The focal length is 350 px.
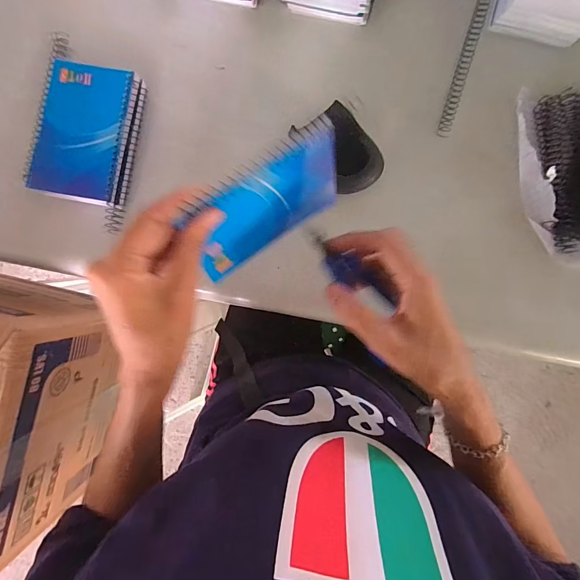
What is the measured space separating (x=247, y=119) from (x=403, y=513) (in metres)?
0.367

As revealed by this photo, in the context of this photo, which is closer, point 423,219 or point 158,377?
point 158,377

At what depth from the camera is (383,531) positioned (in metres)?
0.215

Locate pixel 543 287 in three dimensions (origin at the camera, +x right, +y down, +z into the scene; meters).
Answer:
(0.252, -0.003, 0.354)

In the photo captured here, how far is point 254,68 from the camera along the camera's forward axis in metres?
0.367

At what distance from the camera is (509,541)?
0.221 m

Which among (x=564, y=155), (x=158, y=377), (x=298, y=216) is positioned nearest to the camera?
(x=158, y=377)

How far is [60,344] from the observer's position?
38.3 cm

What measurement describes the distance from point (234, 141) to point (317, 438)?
0.956 feet

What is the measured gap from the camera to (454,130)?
1.165ft

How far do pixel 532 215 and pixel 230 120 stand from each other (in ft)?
1.054

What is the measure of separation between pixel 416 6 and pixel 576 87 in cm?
17.7

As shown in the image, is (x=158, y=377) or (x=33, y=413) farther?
(x=33, y=413)

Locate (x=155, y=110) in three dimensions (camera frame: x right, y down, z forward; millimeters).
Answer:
(-139, -185, 367)

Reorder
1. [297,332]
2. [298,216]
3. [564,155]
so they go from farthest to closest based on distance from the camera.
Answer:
[297,332], [564,155], [298,216]

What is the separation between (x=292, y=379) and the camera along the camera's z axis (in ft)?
1.429

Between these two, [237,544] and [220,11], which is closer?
[237,544]

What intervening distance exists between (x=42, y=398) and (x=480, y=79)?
1.839 ft

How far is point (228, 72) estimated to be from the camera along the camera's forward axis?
367mm

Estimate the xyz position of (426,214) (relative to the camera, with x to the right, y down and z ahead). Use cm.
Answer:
(13.8, -7.6, 35.8)

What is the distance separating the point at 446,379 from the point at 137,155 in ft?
1.163

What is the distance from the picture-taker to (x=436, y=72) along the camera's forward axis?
1.184ft

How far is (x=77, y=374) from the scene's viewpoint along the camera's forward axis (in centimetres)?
43.1
